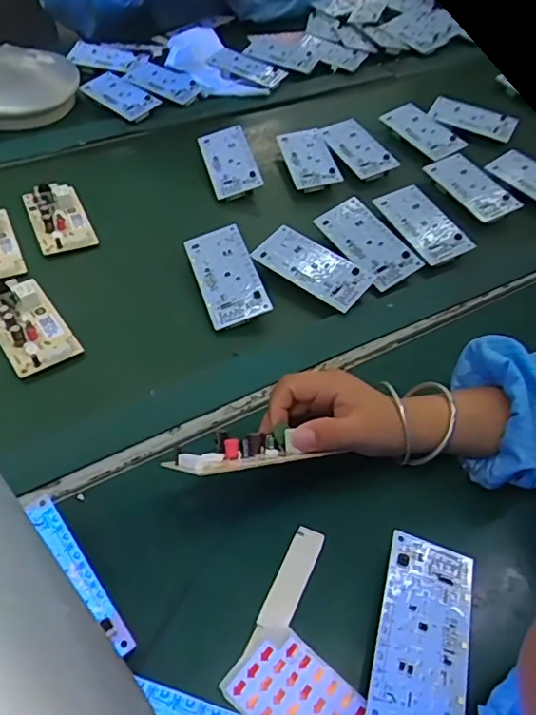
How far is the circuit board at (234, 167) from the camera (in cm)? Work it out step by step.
Edge pixels: (218, 131), (241, 195)
Actual span ~ 8.5 cm
Span in pixels = sqrt((241 - 218)**2 + (195 - 131)**2) = 68 px
Focal length ~ 570 px
Distance = focal length * actual span / span in pixels = 570 * 8.5 / 68 = 71.2 cm
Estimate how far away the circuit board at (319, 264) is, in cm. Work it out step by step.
Edge pixels: (266, 238), (362, 296)
Actual span ~ 11.3 cm
Span in pixels = sqrt((362 - 266)**2 + (296 - 238)**2) = 112 px
Distance = focal length * actual span / span in pixels = 570 * 11.3 / 112 = 57.5 cm
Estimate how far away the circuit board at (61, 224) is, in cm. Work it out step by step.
Edge pixels: (45, 184), (71, 251)
Actual span ~ 7.8 cm
Span in pixels = sqrt((71 - 45)**2 + (251 - 184)**2) = 72 px
Distance = focal length * actual span / span in pixels = 570 * 7.8 / 72 = 61.8 cm
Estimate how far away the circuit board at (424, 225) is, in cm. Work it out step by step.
Edge pixels: (392, 191), (455, 258)
Actual span ~ 10.5 cm
Span in pixels = sqrt((455 - 392)**2 + (258 - 191)**2) = 92 px
Distance = focal length * actual span / span in pixels = 570 * 10.5 / 92 = 65.1 cm
